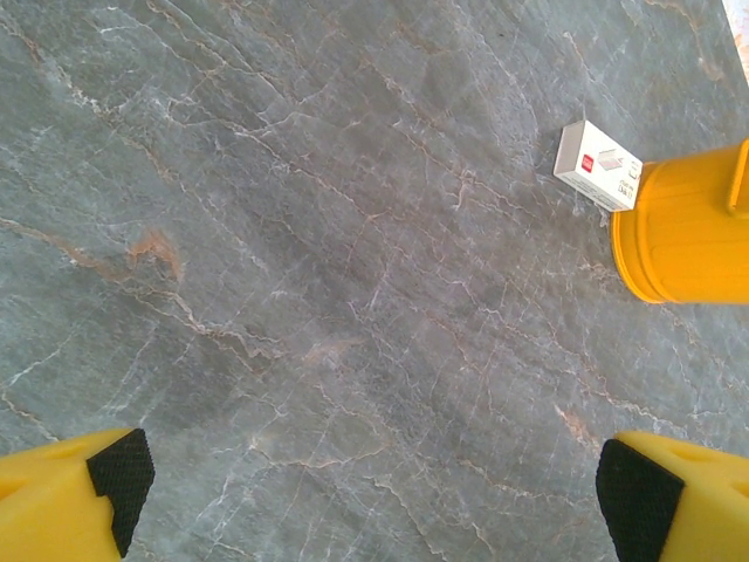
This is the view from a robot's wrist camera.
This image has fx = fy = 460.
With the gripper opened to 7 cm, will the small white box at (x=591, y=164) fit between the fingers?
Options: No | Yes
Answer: Yes
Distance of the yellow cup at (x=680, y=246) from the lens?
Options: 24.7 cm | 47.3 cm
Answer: 24.7 cm
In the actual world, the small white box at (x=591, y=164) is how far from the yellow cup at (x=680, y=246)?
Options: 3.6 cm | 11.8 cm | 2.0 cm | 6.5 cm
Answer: 6.5 cm
